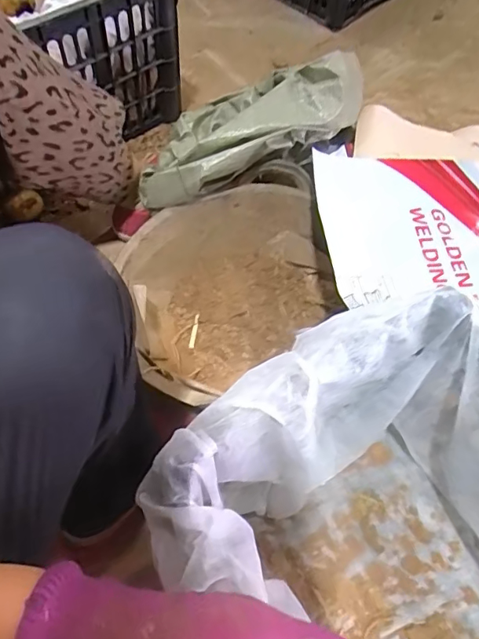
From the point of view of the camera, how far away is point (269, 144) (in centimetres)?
68.1

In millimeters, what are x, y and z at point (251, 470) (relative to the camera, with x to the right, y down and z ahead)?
(11, 137, 449)

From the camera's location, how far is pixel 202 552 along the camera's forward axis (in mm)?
346

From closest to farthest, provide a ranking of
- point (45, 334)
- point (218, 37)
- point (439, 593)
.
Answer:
point (45, 334)
point (439, 593)
point (218, 37)

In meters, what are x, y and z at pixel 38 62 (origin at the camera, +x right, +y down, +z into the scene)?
(-0.217, -0.278, 0.537)

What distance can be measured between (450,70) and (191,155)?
805mm

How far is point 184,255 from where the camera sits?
29.82 inches

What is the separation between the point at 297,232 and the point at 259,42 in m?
0.621

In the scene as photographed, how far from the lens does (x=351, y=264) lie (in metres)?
0.635

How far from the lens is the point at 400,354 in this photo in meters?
0.479

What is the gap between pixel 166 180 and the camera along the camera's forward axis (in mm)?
681

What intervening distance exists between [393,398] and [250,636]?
0.336 meters

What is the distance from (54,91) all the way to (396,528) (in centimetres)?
65.3

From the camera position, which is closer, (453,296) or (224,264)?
(453,296)

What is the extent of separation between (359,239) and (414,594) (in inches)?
17.12

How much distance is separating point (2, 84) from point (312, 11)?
97.2 cm

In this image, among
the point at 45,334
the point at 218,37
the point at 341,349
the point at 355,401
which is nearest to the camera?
the point at 45,334

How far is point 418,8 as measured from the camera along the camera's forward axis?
1267mm

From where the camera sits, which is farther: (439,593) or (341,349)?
(439,593)

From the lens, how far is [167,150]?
30.39 inches

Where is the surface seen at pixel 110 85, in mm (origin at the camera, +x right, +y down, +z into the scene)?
(-216, -391, 829)

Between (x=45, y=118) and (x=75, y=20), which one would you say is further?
(x=75, y=20)

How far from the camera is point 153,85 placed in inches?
35.18
